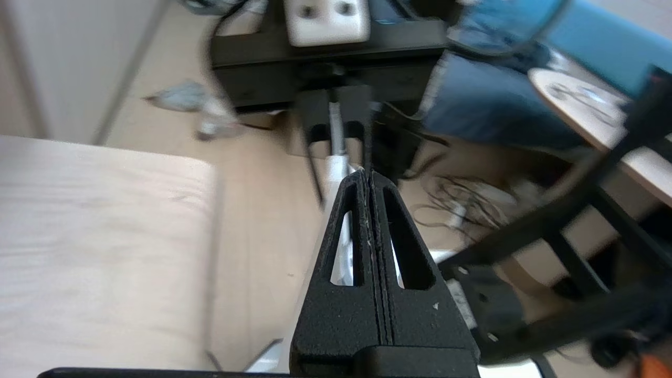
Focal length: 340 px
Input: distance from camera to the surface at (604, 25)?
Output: The camera is 186.1cm from the surface at (604, 25).
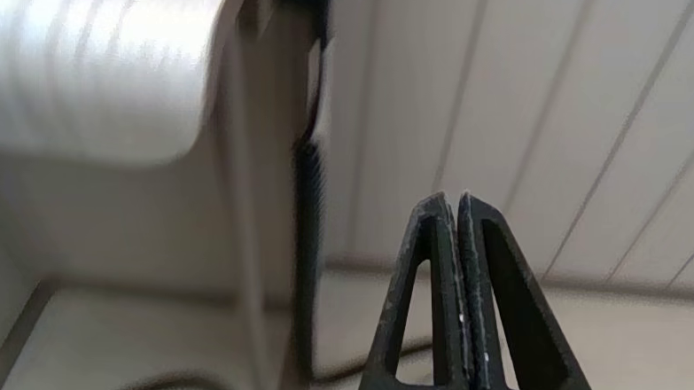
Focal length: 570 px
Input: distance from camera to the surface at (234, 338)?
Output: The camera is 104.1cm from the surface at (234, 338).
